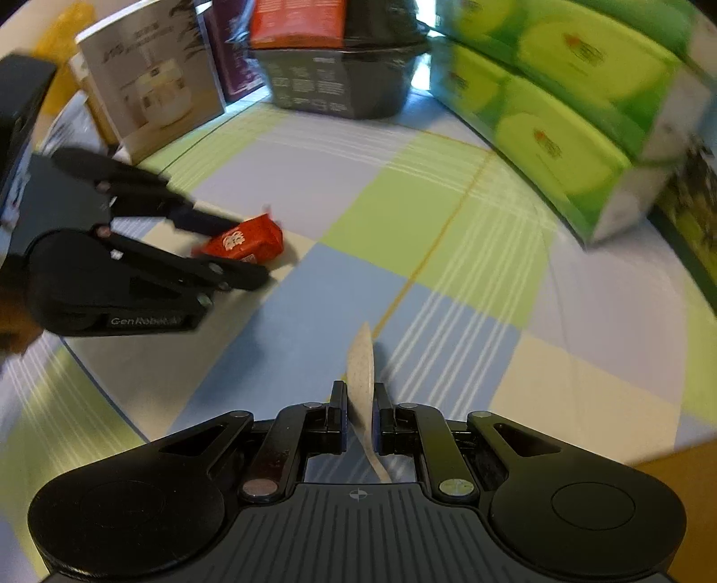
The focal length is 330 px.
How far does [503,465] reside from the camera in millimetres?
62

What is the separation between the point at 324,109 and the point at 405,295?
0.24 meters

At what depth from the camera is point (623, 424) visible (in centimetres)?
14.6

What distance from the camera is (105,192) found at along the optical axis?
0.13 m

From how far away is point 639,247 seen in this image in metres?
0.21

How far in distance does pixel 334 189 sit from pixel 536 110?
174 mm

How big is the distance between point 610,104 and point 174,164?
386 mm

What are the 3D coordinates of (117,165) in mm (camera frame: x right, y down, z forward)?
(-142, -86, 148)

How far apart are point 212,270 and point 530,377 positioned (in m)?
0.18

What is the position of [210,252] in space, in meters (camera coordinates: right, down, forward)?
(-0.091, -0.036, 0.194)

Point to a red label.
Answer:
(298,22)

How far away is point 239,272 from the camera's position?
0.18 metres

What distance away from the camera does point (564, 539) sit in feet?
0.12

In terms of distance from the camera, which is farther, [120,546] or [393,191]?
[393,191]

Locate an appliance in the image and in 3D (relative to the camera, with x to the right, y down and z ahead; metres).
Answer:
(151, 90), at (-0.222, -0.237, 0.255)

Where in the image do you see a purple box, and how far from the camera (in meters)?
(232,59), 0.302 meters

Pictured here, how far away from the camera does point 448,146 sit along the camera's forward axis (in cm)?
27.7

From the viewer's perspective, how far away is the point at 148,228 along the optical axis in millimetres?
247

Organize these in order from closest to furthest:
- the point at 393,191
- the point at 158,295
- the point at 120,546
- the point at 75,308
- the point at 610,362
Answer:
1. the point at 120,546
2. the point at 75,308
3. the point at 158,295
4. the point at 610,362
5. the point at 393,191

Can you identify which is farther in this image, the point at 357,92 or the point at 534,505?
the point at 357,92
